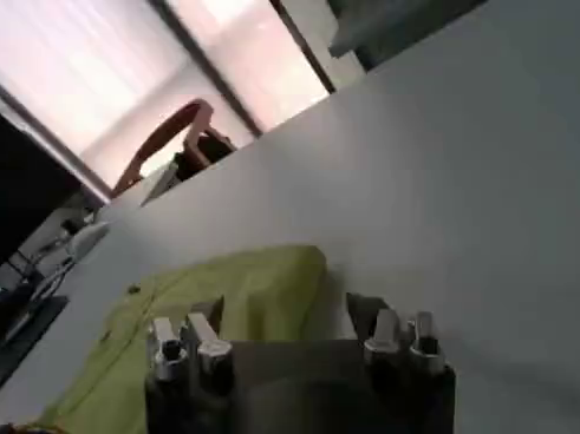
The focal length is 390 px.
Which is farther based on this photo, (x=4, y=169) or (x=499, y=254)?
(x=4, y=169)

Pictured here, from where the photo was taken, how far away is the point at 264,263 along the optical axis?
0.30 m

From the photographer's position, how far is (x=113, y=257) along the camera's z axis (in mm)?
696

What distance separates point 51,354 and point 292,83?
154.5 centimetres

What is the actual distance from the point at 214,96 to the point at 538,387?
1985 mm

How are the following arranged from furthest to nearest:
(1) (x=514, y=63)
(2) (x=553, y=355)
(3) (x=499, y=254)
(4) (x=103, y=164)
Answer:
(4) (x=103, y=164), (1) (x=514, y=63), (3) (x=499, y=254), (2) (x=553, y=355)

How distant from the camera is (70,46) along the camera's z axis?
1970 mm

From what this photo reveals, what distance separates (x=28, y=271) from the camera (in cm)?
102.6

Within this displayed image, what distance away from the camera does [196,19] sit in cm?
172.1

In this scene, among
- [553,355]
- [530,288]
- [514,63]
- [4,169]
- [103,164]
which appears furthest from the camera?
[103,164]

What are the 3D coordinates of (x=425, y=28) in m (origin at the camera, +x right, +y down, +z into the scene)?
(0.445, -0.617, 1.303)

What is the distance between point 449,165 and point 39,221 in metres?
1.11

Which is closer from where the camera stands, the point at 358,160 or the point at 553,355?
the point at 553,355

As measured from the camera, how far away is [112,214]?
99.8 cm

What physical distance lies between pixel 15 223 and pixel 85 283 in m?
0.49

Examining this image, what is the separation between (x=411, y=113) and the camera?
1.289ft

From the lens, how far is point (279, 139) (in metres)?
0.59

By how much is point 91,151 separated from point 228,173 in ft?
7.16

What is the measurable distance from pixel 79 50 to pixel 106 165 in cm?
75.0

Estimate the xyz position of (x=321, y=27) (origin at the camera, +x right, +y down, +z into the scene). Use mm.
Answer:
(127, -762, 1590)

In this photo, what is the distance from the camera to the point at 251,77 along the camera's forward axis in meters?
1.84

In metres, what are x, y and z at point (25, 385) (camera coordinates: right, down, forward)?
(-0.370, 0.235, 0.524)

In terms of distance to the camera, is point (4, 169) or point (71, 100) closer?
point (4, 169)
